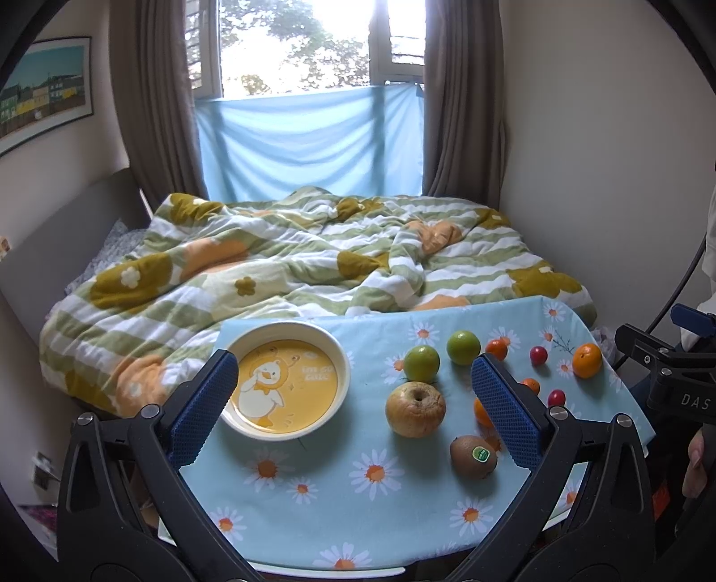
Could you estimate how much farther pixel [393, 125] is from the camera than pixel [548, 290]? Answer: approx. 30.3 inches
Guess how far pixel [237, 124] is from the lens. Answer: approx. 50.9 inches
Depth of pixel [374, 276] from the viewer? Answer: approx. 29.1 inches
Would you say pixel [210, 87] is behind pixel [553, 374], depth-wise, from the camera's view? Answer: yes
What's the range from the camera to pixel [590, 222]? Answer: approx. 28.5 inches
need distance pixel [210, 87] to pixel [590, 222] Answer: approx. 76.4 inches
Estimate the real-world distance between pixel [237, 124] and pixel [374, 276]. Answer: approx. 49.0 inches
